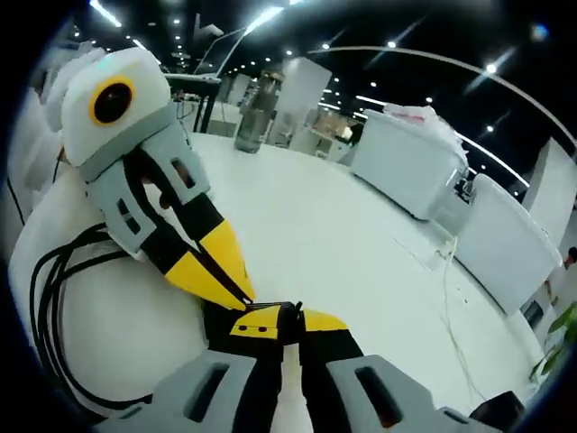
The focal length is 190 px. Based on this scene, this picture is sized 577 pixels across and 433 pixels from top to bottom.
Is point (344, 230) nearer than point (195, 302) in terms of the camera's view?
No

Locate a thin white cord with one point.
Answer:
(446, 298)

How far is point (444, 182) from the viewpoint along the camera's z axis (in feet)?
1.531

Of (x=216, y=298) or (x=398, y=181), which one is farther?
(x=398, y=181)

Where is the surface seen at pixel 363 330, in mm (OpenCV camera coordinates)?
(57, 96, 134)

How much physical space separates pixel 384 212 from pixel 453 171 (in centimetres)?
30.5

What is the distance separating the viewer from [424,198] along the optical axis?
1.700 ft

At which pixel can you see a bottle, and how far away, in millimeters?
[252,118], 416 millimeters

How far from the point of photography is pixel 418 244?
36.4cm

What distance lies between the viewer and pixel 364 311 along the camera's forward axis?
6.09 inches

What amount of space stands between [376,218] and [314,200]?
0.156 m

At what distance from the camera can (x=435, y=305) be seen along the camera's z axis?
7.62 inches

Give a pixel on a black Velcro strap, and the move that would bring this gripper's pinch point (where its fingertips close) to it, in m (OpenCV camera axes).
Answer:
[224,323], offset (-0.055, 0.010, -0.030)

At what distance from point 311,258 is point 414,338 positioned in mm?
144

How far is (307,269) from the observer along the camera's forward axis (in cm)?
18.1

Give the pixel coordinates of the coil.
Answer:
[50, 298]

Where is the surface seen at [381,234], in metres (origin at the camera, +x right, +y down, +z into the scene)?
(0.157, 0.031, 0.329)

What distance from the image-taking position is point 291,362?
95mm

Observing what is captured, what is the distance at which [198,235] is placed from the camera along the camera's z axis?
0.318 feet

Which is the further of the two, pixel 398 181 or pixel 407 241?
pixel 398 181

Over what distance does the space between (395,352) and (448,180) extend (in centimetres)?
58.6
